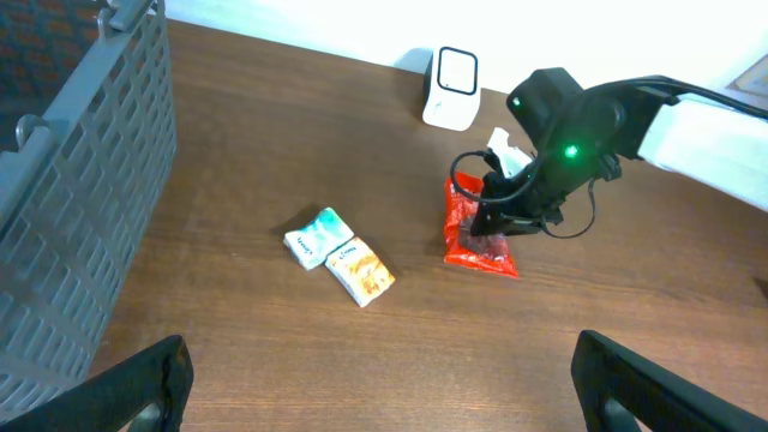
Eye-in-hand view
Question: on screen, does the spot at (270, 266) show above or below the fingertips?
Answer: The spot at (270, 266) appears above the fingertips in the 2D image.

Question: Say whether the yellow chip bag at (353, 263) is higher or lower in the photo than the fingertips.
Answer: In the photo, the yellow chip bag at (353, 263) appears higher than the fingertips.

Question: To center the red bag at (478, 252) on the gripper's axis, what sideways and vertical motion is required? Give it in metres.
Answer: To line the gripper up with the red bag at (478, 252) in its own frame, it should move 0.124 metres to the right and 0.201 metres down.

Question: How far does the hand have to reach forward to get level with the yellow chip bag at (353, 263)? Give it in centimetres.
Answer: About 33.9 centimetres.

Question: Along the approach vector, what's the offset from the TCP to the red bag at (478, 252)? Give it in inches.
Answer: It's 14.9 inches.

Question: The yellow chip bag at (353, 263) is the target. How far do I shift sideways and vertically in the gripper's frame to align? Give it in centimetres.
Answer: Go 4.0 centimetres to the left and 19.3 centimetres down.

